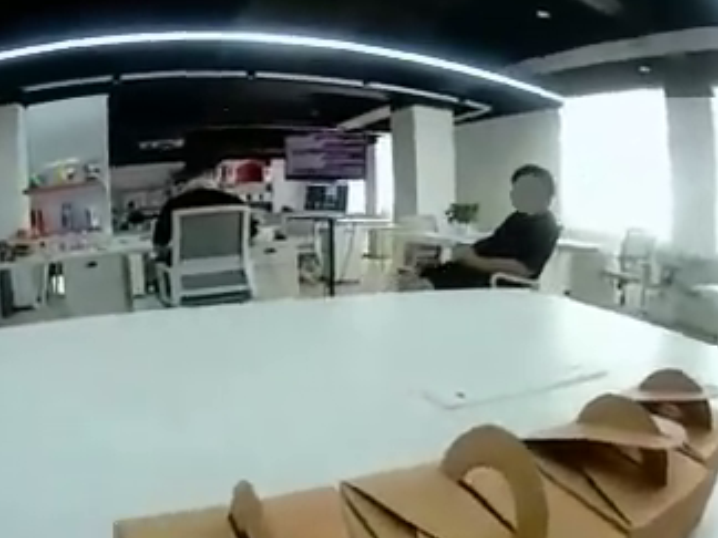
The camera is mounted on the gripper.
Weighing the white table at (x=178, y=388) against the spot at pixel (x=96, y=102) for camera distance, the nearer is the white table at (x=178, y=388).
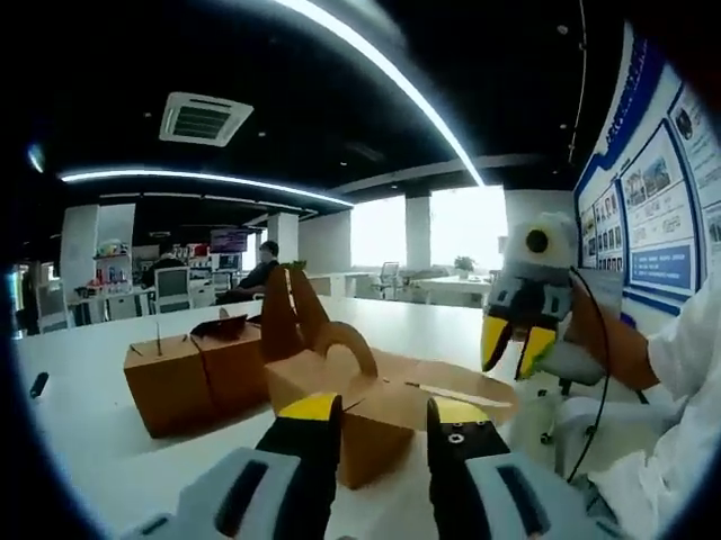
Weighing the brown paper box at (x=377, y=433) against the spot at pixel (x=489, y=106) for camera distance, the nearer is the brown paper box at (x=377, y=433).
